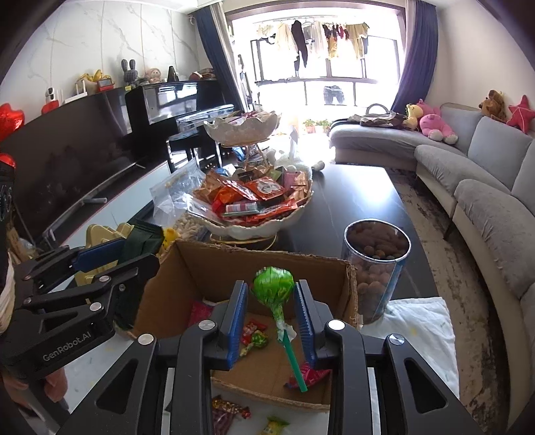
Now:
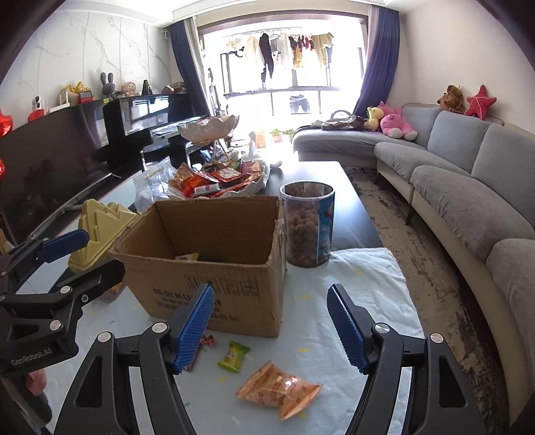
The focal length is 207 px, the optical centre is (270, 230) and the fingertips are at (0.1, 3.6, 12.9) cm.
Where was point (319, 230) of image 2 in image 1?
[385, 291]
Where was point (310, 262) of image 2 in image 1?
[365, 320]
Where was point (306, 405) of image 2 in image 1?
out of view
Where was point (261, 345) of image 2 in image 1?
[302, 419]
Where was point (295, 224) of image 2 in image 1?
[358, 282]
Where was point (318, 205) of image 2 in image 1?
[393, 268]
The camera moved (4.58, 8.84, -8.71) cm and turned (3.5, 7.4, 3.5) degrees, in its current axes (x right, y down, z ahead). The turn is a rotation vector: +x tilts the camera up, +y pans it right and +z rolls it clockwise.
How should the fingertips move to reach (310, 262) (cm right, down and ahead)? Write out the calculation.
Match in image 1: (365, 320)
Lens distortion: too large to triangulate
Depth ≈ 37.0 cm
Right of the camera ≈ 7.4 cm
Down from the camera ≈ 5.8 cm
From the fingertips = (right, down, depth) − fingertips = (7.4, 5.8, 37.0) − (0.1, 3.6, 12.9) = (7.3, 2.2, 24.1) cm
Is that point where the fingertips would close? no
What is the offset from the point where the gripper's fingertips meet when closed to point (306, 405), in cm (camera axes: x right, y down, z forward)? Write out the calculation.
Match in image 1: out of view, so can't triangulate
Depth ≈ 15.9 cm
Right of the camera ≈ 3.9 cm
Down from the camera ≈ 18.7 cm
From the fingertips = (right, down, depth) − fingertips = (3.9, 18.7, 15.9) − (0.1, 3.6, 12.9) = (3.8, 15.1, 3.0) cm
Is that point where the fingertips would close? no
